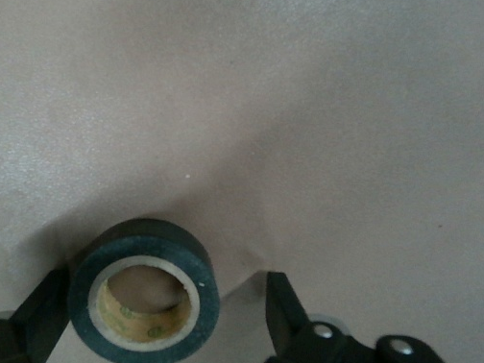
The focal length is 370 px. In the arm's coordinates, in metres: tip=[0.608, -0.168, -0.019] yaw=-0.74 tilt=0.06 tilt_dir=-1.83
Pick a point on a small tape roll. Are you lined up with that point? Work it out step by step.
Small tape roll: at (133, 337)
Where the gripper would land: (167, 299)
Offset right in the picture ≈ -0.011 m
Offset up in the picture ≈ 0.002 m
Picture right, in the arm's axes = (cos(yaw), sin(yaw)) = (cos(-0.74), sin(-0.74)) = (0.738, -0.674)
Picture up, in the arm's axes = (-sin(yaw), cos(yaw)) = (0.674, 0.738)
Move = offset right × picture right + offset up × picture up = -0.011 × (0.738, -0.674) + 0.002 × (0.674, 0.738) = (-0.007, 0.009) m
Goal = tip + move = (0.608, -0.168) + (-0.007, 0.009) = (0.601, -0.159) m
Distance to move = √((-0.007)² + 0.009²) = 0.011 m
Lined up (within 0.02 m)? 0.011 < 0.02, so yes
